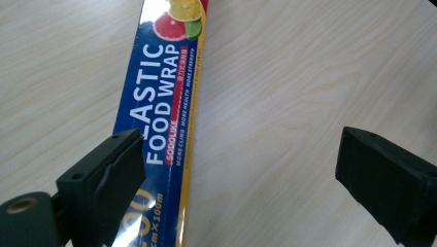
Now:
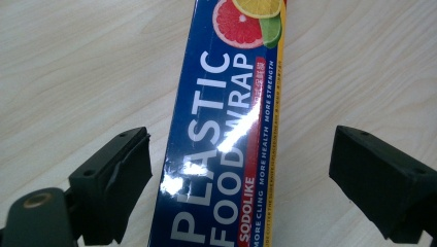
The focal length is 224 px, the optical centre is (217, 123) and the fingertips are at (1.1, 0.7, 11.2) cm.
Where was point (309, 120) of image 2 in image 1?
[242, 99]
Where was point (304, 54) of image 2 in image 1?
[238, 50]
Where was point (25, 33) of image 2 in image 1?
[18, 43]
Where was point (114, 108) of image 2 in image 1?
[88, 95]
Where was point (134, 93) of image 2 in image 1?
[104, 84]
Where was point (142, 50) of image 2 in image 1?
[111, 53]
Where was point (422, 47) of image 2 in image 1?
[331, 43]
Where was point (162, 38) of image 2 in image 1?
[127, 44]
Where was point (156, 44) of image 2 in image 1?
[121, 48]
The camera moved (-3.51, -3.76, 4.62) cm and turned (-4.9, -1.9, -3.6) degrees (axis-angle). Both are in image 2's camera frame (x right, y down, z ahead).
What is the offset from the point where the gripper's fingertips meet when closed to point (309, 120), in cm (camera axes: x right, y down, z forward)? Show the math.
Same point in image 1: (242, 99)
Lens distortion: small
Without the rotation = (242, 99) rotated by (4.9, 1.9, 3.6) degrees = (252, 81)
Parallax in x = 252 − 309 = -57 px
Pixels from centre = 252 − 217 = 35 px
Depth = (focal length × move right − pixels from centre × move ahead) / parallax = (224 × (-3.51) − 35 × 4.62) / (-57) = (-786.24 − 161.7) / (-57) = -947.94 / (-57) = 16.6 cm
Right of the camera = (x − centre x) × depth / focal length = (309 − 217) × 16.6 / 224 = 6.8 cm
Down from the camera = (y − centre y) × depth / focal length = (120 − 123) × 16.6 / 224 = -0.2 cm
Offset = (right, down, depth) − fingertips = (6.8, -0.2, 16.6) − (1.1, 0.7, 11.2) = (5.7, -0.9, 5.4) cm
Would the fingertips close on that exact spot? no
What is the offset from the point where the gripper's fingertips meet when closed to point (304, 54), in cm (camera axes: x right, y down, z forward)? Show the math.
Same point in image 1: (238, 50)
Lens distortion: small
Without the rotation = (238, 50) rotated by (4.9, 1.9, 3.6) degrees = (252, 30)
Parallax in x = 252 − 304 = -52 px
Pixels from centre = 252 − 217 = 35 px
Depth = (focal length × move right − pixels from centre × move ahead) / parallax = (224 × (-3.51) − 35 × 4.62) / (-52) = (-786.24 − 161.7) / (-52) = -947.94 / (-52) = 18.2 cm
Right of the camera = (x − centre x) × depth / focal length = (304 − 217) × 18.2 / 224 = 7.1 cm
Down from the camera = (y − centre y) × depth / focal length = (54 − 123) × 18.2 / 224 = -5.6 cm
Offset = (right, down, depth) − fingertips = (7.1, -5.6, 18.2) − (1.1, 0.7, 11.2) = (6.0, -6.3, 7.0) cm
Would the fingertips close on that exact spot? no
